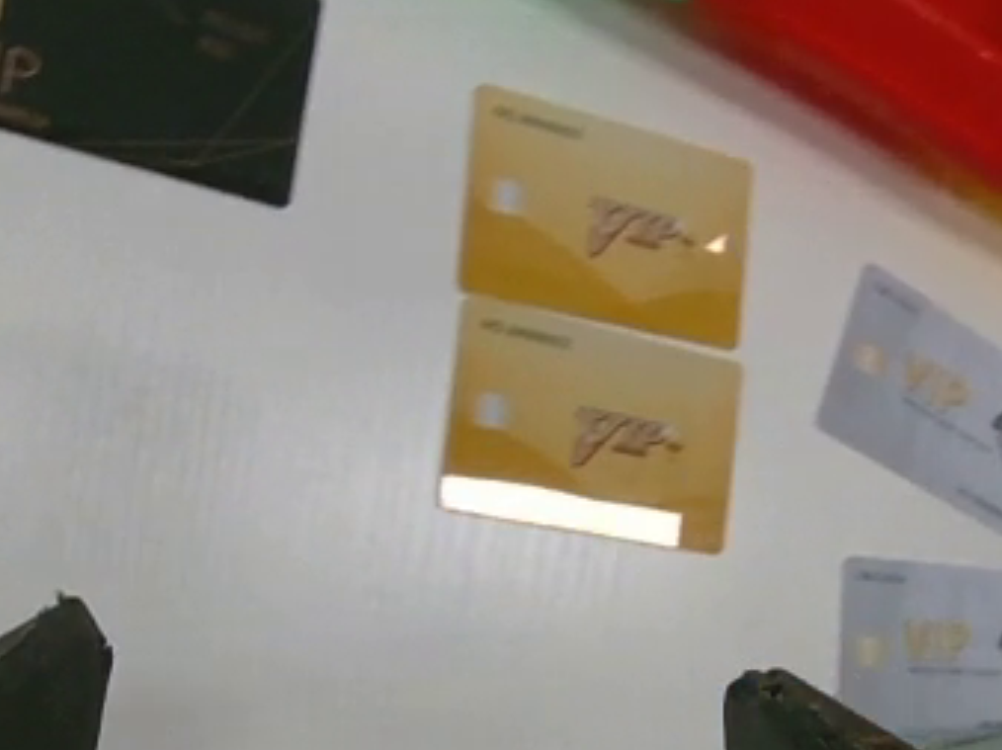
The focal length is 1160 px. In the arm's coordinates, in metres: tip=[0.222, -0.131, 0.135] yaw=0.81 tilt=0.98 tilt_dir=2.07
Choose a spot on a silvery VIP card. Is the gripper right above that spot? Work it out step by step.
Silvery VIP card: at (929, 395)
Where the gripper would land: (204, 655)
Gap right in the picture ≈ 0.218 m
Gap up in the picture ≈ 0.073 m
Picture right, in the arm's axes = (cos(yaw), sin(yaw)) = (cos(0.81), sin(0.81)) = (0.689, 0.724)
Picture up, in the arm's axes = (-sin(yaw), cos(yaw)) = (-0.724, 0.689)
Move = gap right × picture right + gap up × picture up = 0.218 × (0.689, 0.724) + 0.073 × (-0.724, 0.689) = (0.097, 0.208) m
Goal = tip + move = (0.222, -0.131) + (0.097, 0.208) = (0.319, 0.077) m
Length of the move = √(0.097² + 0.208²) = 0.230 m
Lined up (within 0.02 m)? 0.230 ≥ 0.02, so no
